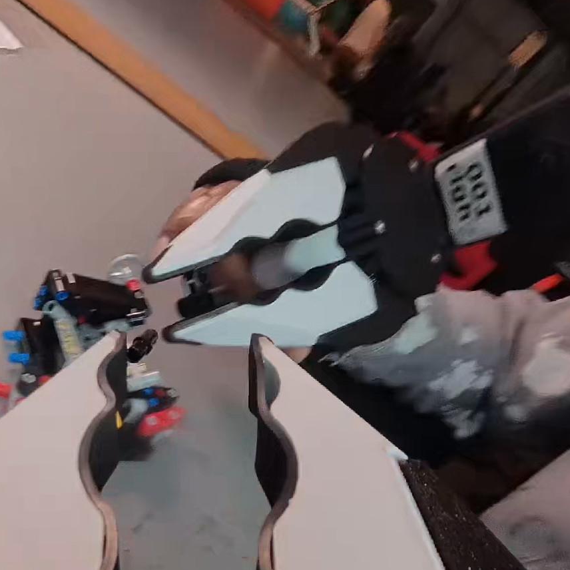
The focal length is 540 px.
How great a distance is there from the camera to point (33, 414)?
0.307 feet

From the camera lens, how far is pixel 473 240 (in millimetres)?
278

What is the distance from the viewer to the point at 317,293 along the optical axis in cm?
22.6

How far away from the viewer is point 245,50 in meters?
1.252

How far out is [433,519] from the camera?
0.267ft

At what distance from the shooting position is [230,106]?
31.66 inches

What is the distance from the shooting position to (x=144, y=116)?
65.5 cm
